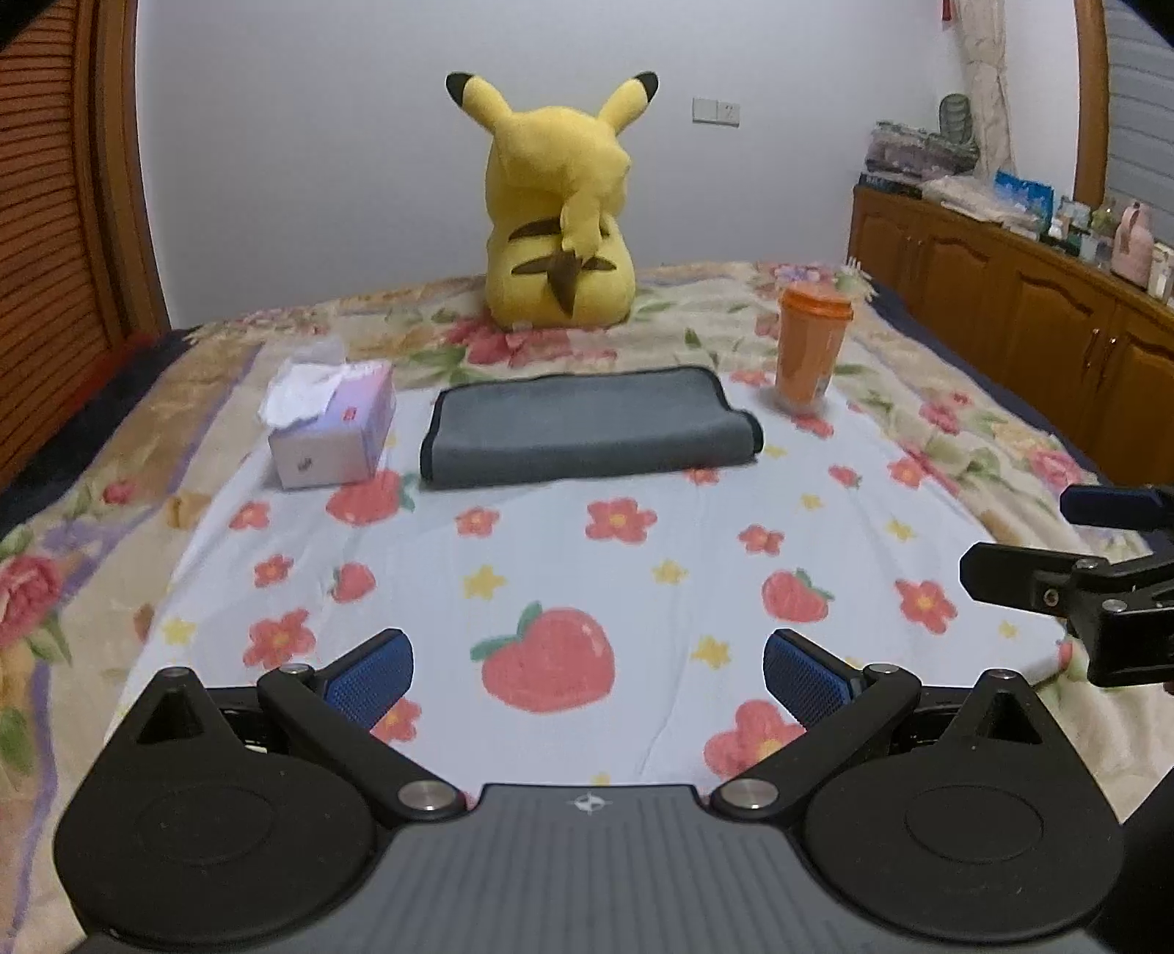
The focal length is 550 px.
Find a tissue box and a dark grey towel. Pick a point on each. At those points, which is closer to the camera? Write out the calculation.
Tissue box: pixel (334, 424), depth ≈ 42.3 cm
Dark grey towel: pixel (587, 427), depth ≈ 49.7 cm
Compare the depths: 42.3 < 49.7
Closer: tissue box
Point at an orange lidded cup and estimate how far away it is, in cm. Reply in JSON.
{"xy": [812, 343], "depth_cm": 51.8}
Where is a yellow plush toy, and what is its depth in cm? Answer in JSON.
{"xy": [560, 212], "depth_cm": 71.1}
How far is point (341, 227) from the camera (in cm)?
147.0
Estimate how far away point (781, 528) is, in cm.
41.4
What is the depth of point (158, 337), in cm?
72.7
